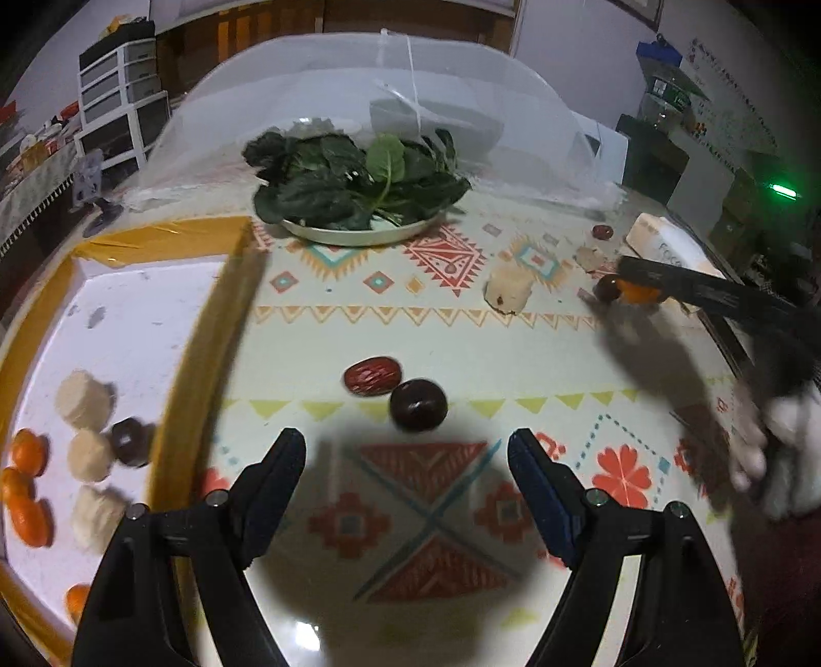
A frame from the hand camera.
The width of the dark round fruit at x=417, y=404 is three centimetres.
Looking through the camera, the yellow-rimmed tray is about eighteen centimetres away.
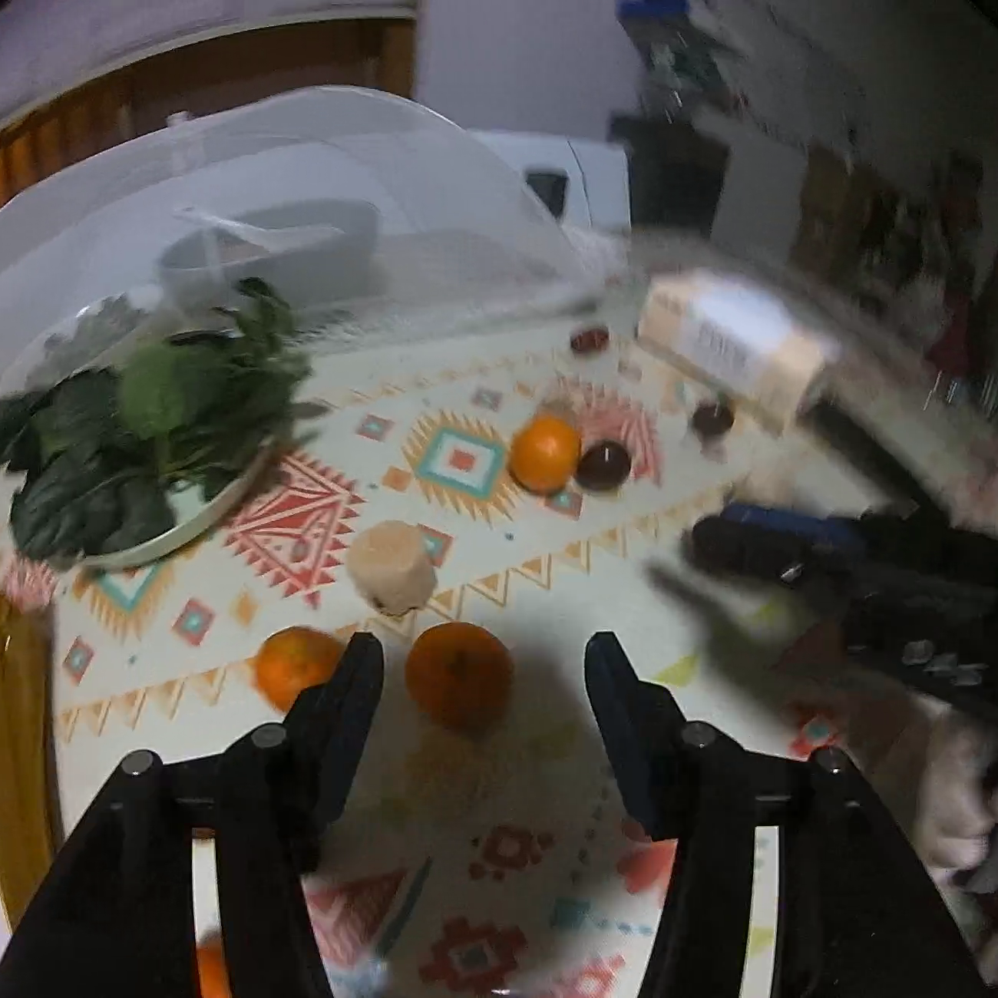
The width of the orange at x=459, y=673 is four centimetres.
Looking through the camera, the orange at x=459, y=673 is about fourteen centimetres away.
